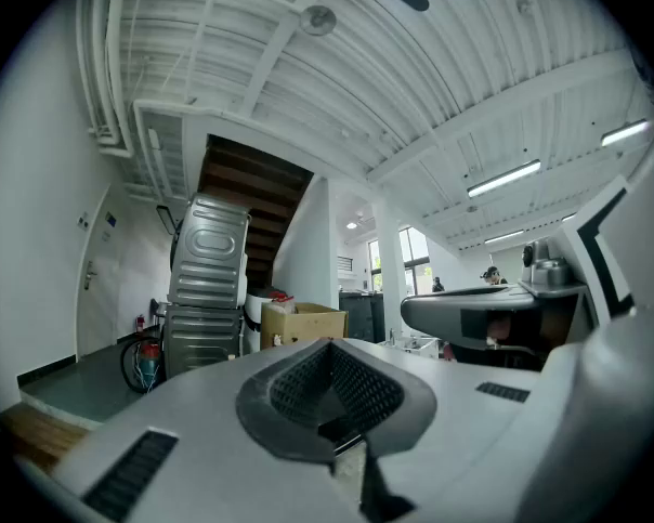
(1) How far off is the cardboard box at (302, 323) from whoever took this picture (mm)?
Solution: 1046 mm or so.
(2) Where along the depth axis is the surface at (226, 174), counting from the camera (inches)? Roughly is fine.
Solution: I'd say 61 in.
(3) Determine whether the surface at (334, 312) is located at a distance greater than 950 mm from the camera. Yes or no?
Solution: Yes.
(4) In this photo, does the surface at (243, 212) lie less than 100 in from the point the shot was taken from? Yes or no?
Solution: Yes.
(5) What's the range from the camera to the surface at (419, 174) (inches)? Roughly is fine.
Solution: Somewhere near 79 in.
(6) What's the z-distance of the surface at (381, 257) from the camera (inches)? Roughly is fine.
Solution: Looks like 82 in.
